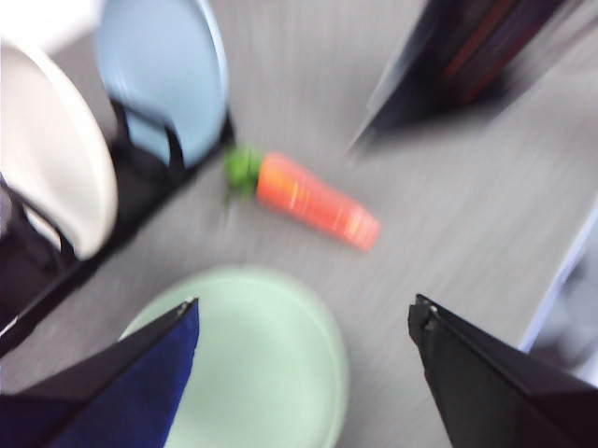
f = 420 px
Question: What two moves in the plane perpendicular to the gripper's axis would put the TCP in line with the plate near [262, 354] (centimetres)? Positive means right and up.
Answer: [-3.9, -16.7]

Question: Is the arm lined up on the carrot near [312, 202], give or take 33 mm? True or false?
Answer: False.

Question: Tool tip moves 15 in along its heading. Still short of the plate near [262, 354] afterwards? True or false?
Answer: False.

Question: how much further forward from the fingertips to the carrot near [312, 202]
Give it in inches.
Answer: 12.2

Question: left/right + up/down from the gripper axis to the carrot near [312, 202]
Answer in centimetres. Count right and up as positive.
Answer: [0.7, -6.2]

